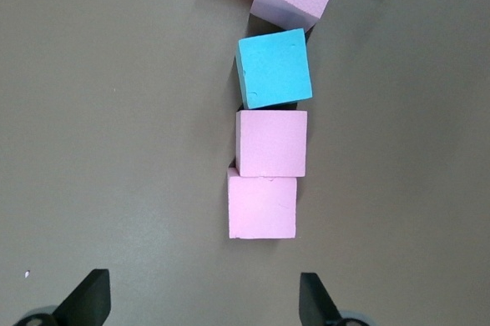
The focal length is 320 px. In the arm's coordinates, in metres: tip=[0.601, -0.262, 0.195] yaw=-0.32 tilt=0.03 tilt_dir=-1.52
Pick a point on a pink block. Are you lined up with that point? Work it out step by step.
Pink block: pixel (270, 136)
Where the gripper would land: (214, 201)
Gap right in the image: about 0.054 m
Gap up in the image: about 0.074 m
Image right, in the arm's axes = (cos(yaw), sin(yaw)) = (cos(-0.32), sin(-0.32)) = (0.949, -0.315)
Image up, in the arm's axes = (-sin(yaw), cos(yaw)) = (0.315, 0.949)
Move = gap right * image right + gap up * image up = 0.054 * (0.949, -0.315) + 0.074 * (0.315, 0.949) = (0.075, 0.053) m
Target = tip + move = (0.601, -0.262) + (0.075, 0.053) = (0.676, -0.209) m
Distance to move = sqrt(0.075^2 + 0.053^2) = 0.092 m
Lined up (within 0.02 m)? 0.092 >= 0.02, so no
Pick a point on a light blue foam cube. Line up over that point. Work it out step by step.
Light blue foam cube: pixel (271, 61)
Where the gripper would land: (214, 201)
Gap right in the image: about 0.056 m
Gap up in the image: about 0.140 m
Image right, in the arm's axes = (cos(yaw), sin(yaw)) = (cos(-0.32), sin(-0.32)) = (0.949, -0.315)
Image up, in the arm's axes = (-sin(yaw), cos(yaw)) = (0.315, 0.949)
Move = gap right * image right + gap up * image up = 0.056 * (0.949, -0.315) + 0.140 * (0.315, 0.949) = (0.097, 0.115) m
Target = tip + move = (0.601, -0.262) + (0.097, 0.115) = (0.698, -0.147) m
Distance to move = sqrt(0.097^2 + 0.115^2) = 0.150 m
Lined up to begin with (within 0.02 m)? 0.150 >= 0.02, so no
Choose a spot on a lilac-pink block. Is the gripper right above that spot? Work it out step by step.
Lilac-pink block: pixel (262, 203)
Where the gripper would land: (214, 201)
Gap right in the image: about 0.047 m
Gap up in the image: about 0.011 m
Image right, in the arm's axes = (cos(yaw), sin(yaw)) = (cos(-0.32), sin(-0.32)) = (0.949, -0.315)
Image up, in the arm's axes = (-sin(yaw), cos(yaw)) = (0.315, 0.949)
Move = gap right * image right + gap up * image up = 0.047 * (0.949, -0.315) + 0.011 * (0.315, 0.949) = (0.048, -0.004) m
Target = tip + move = (0.601, -0.262) + (0.048, -0.004) = (0.649, -0.266) m
Distance to move = sqrt(0.048^2 + (-0.004)^2) = 0.048 m
Lined up (within 0.02 m)? 0.048 >= 0.02, so no
